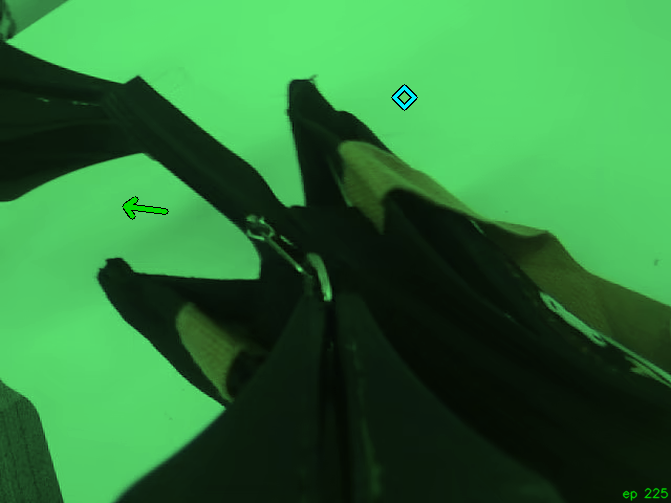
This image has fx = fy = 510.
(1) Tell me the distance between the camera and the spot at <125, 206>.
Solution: 43.3 cm
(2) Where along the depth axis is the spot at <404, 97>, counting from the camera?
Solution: 39.4 cm
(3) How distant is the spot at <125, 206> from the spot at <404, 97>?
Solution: 24.6 cm
